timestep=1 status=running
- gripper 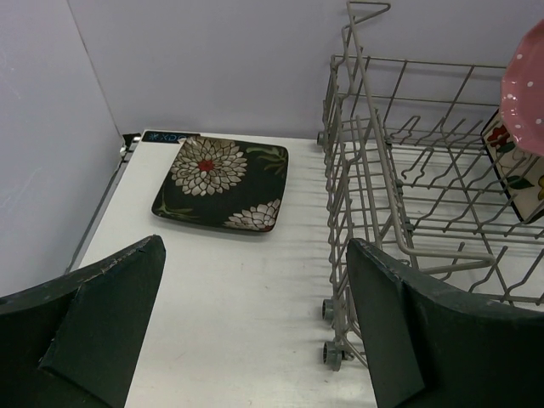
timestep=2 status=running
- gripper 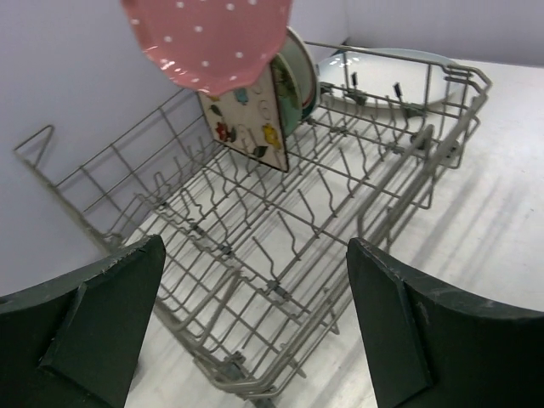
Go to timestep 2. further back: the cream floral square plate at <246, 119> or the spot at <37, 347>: The cream floral square plate at <246, 119>.
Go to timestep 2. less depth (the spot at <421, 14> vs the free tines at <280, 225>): The free tines at <280, 225>.
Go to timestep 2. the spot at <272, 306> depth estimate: 46 cm.
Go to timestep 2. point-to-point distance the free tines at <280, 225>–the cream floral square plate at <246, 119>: 19 cm.
